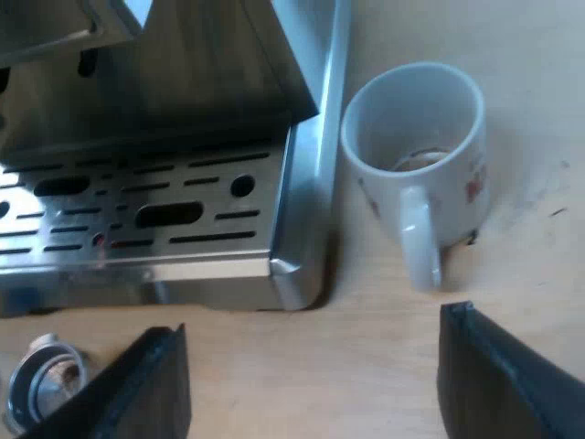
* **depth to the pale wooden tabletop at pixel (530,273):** 14.0 in
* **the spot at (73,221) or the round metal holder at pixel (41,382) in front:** The round metal holder at pixel (41,382)
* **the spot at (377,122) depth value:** 14.3 in
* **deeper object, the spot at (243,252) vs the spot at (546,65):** The spot at (546,65)
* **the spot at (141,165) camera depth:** 17.2 in
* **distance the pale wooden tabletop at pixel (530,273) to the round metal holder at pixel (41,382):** 12.9 in
